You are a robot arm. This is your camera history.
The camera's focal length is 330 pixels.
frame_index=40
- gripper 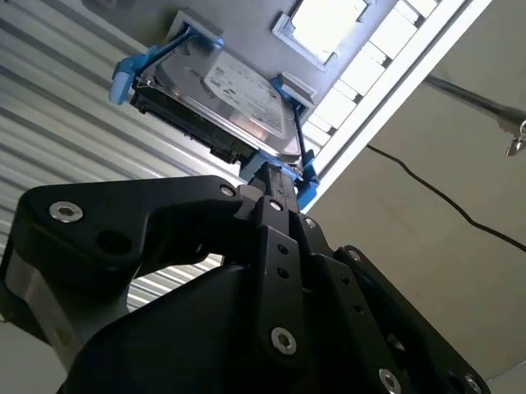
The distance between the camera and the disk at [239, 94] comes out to twenty-one centimetres.
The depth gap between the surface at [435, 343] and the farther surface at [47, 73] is twenty-two centimetres.
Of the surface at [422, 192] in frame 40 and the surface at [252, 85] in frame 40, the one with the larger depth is the surface at [422, 192] in frame 40.
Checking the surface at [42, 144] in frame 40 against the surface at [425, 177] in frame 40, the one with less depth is the surface at [42, 144] in frame 40.
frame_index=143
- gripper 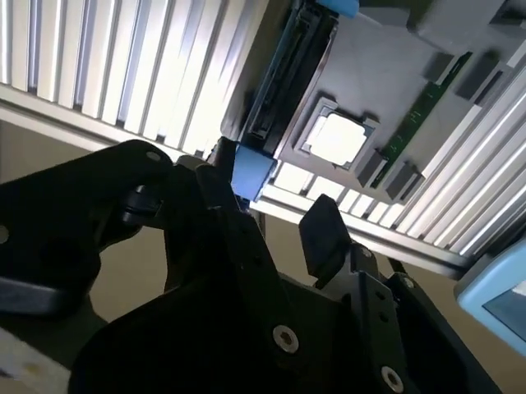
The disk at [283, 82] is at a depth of fifteen centimetres.
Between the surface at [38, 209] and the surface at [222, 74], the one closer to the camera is the surface at [38, 209].
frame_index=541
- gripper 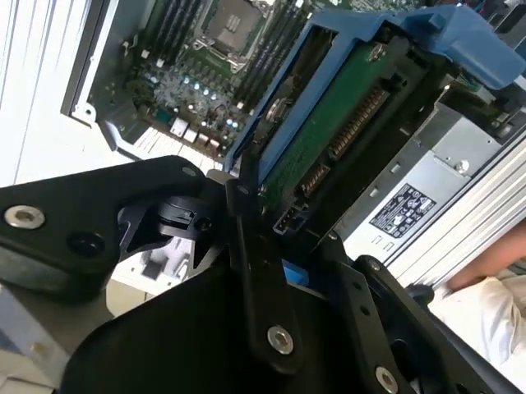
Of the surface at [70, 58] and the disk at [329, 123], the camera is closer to the disk at [329, 123].
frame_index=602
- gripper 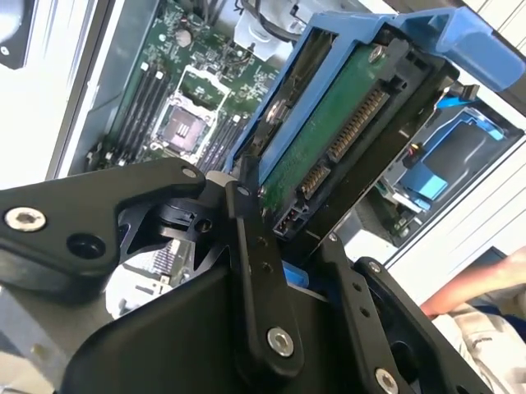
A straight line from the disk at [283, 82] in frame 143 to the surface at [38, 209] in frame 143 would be eleven centimetres long.
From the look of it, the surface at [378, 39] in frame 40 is twenty-nine centimetres from the camera.
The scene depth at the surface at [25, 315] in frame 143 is six centimetres.
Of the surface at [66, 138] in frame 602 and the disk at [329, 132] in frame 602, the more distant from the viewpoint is the surface at [66, 138] in frame 602.
